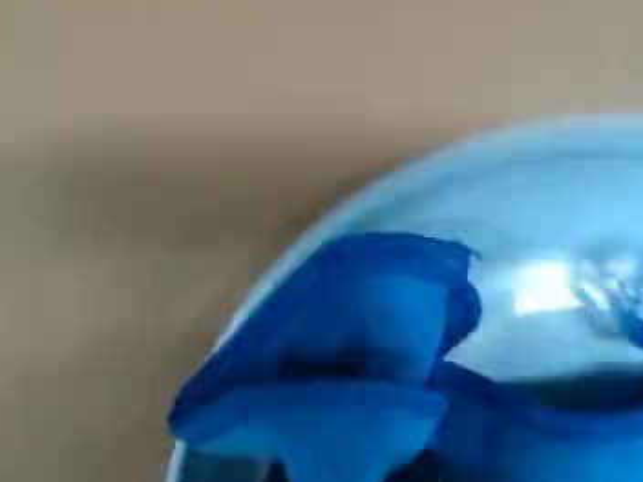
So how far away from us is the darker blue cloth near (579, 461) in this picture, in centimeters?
about 14 centimeters
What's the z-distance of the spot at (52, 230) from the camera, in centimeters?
about 18 centimeters
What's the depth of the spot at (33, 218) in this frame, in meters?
about 0.18 meters
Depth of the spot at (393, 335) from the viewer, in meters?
about 0.14 meters
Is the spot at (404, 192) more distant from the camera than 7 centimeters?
yep
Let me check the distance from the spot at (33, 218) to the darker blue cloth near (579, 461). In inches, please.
about 6 inches
